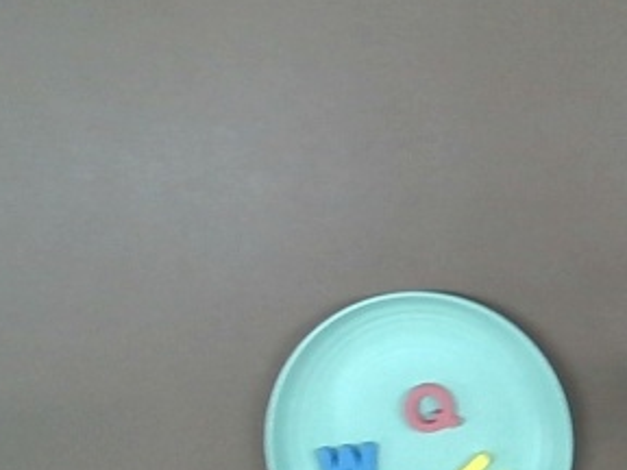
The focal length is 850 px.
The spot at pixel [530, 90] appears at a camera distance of 54.8 centimeters.
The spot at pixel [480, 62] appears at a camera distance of 55.4 centimeters.
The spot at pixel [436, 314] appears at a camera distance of 55.7 centimeters.
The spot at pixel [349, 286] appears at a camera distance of 57.5 centimeters.
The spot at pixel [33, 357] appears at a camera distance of 62.1 centimeters.
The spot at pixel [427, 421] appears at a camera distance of 56.2 centimeters.
